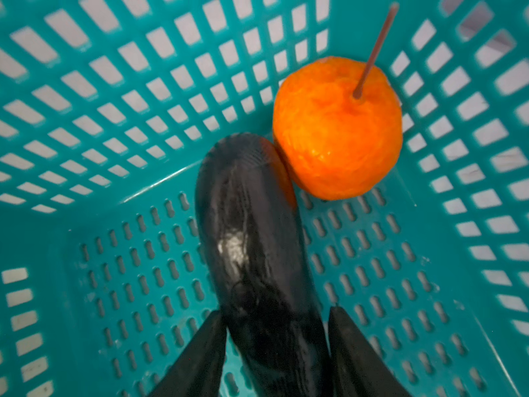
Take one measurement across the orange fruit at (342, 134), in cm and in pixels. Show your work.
Physical size ≈ 5.7 cm
Opposite edges: (309, 64), (369, 189)
Apparent size = √((369 − 309)² + (189 − 64)²) = 139 px
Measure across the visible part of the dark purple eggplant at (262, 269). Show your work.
Physical size ≈ 3.5 cm
Opposite edges: (212, 280), (306, 260)
Apparent size = √((306 − 212)² + (280 − 260)²) = 96 px
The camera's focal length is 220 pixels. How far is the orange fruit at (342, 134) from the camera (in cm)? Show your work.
Depth = focal length × physical size ÷ apparent size = 220 × 5.7 ÷ 139 = 9.0 cm
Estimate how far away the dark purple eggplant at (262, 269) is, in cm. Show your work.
Depth = focal length × physical size ÷ apparent size = 220 × 3.5 ÷ 96 = 8.0 cm
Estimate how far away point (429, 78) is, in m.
0.098
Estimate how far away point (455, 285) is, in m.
0.112
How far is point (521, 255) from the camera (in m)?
0.092
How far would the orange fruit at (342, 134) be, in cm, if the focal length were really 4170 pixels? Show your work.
Depth = focal length × physical size ÷ apparent size = 4170 × 5.7 ÷ 139 = 171.0 cm
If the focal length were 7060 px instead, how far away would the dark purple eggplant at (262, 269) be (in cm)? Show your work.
Depth = focal length × physical size ÷ apparent size = 7060 × 3.5 ÷ 96 = 257.4 cm
